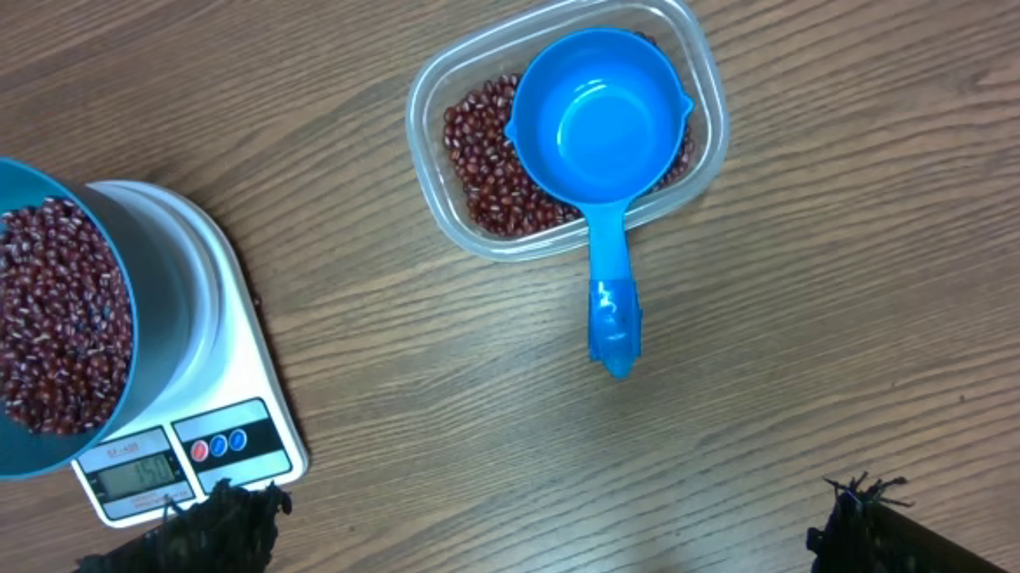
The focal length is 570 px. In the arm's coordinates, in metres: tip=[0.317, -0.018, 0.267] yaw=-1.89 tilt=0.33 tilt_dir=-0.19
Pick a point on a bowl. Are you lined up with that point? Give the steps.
Bowl: at (32, 453)
Where the gripper would land: (575, 324)
Error right in the image ≈ -0.298 m
Error up in the image ≈ -0.067 m
Image right, in the arm's axes = (cos(yaw), sin(yaw)) = (cos(-1.89), sin(-1.89)) = (-0.314, -0.949)
Image up, in the arm's axes = (-sin(yaw), cos(yaw)) = (0.949, -0.314)
Move = error right × image right + error up × image up = -0.298 × (-0.314, -0.949) + (-0.067) × (0.949, -0.314) = (0.030, 0.304) m
Goal = tip + move = (0.317, -0.018) + (0.030, 0.304) = (0.347, 0.286) m
Distance to move = √(0.030² + 0.304²) = 0.305 m
Lined up (within 0.02 m)? 0.305 ≥ 0.02, so no
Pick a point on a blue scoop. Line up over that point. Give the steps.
Blue scoop: at (603, 105)
Where the gripper would land: (575, 324)
Error right in the image ≈ 0.015 m
Error up in the image ≈ 0.130 m
Image right, in the arm's axes = (cos(yaw), sin(yaw)) = (cos(-1.89), sin(-1.89)) = (-0.314, -0.949)
Image up, in the arm's axes = (-sin(yaw), cos(yaw)) = (0.949, -0.314)
Move = error right × image right + error up × image up = 0.015 × (-0.314, -0.949) + 0.130 × (0.949, -0.314) = (0.119, -0.055) m
Goal = tip + move = (0.317, -0.018) + (0.119, -0.055) = (0.436, -0.073) m
Distance to move = √(0.119² + (-0.055)²) = 0.131 m
Already lined up (within 0.02 m)? 0.131 ≥ 0.02, so no
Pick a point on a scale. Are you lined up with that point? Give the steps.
Scale: at (215, 434)
Where the gripper would land: (575, 324)
Error right in the image ≈ -0.236 m
Error up in the image ≈ -0.075 m
Image right, in the arm's axes = (cos(yaw), sin(yaw)) = (cos(-1.89), sin(-1.89)) = (-0.314, -0.949)
Image up, in the arm's axes = (-sin(yaw), cos(yaw)) = (0.949, -0.314)
Move = error right × image right + error up × image up = -0.236 × (-0.314, -0.949) + (-0.075) × (0.949, -0.314) = (0.003, 0.248) m
Goal = tip + move = (0.317, -0.018) + (0.003, 0.248) = (0.320, 0.230) m
Distance to move = √(0.003² + 0.248²) = 0.248 m
Lined up (within 0.02 m)? 0.248 ≥ 0.02, so no
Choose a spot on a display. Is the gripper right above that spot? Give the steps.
Display: at (142, 474)
Where the gripper would land: (575, 324)
Error right in the image ≈ -0.292 m
Error up in the image ≈ -0.106 m
Image right, in the arm's axes = (cos(yaw), sin(yaw)) = (cos(-1.89), sin(-1.89)) = (-0.314, -0.949)
Image up, in the arm's axes = (-sin(yaw), cos(yaw)) = (0.949, -0.314)
Move = error right × image right + error up × image up = -0.292 × (-0.314, -0.949) + (-0.106) × (0.949, -0.314) = (-0.009, 0.310) m
Goal = tip + move = (0.317, -0.018) + (-0.009, 0.310) = (0.308, 0.292) m
Distance to move = √((-0.009)² + 0.310²) = 0.310 m
Lined up (within 0.02 m)? 0.310 ≥ 0.02, so no
